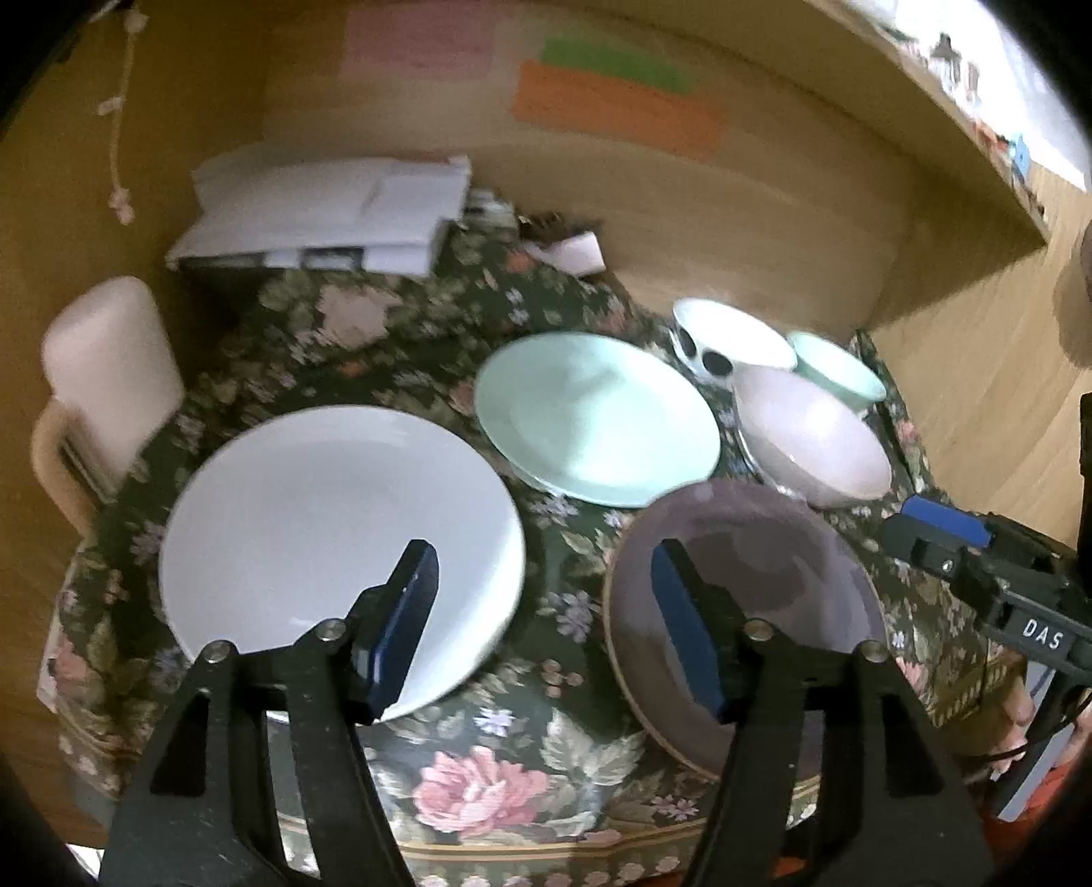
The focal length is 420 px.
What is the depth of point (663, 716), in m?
0.151
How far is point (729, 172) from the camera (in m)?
0.345
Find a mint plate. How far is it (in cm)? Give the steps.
Position in the image: (594, 416)
Edge pixels: (474, 389), (721, 449)
Span in the image = √((721 − 474)² + (449 − 389)²) = 254 px
True span ≈ 18.7 cm
Depth = focal length × true span / span in the image = 420 × 18.7 / 254 = 30.9 cm
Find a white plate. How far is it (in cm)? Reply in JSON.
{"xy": [328, 540], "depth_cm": 20.3}
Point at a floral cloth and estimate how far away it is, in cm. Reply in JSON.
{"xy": [478, 751], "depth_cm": 14.5}
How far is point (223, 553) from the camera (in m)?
0.170
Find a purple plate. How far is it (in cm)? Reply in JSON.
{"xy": [785, 557], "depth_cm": 23.8}
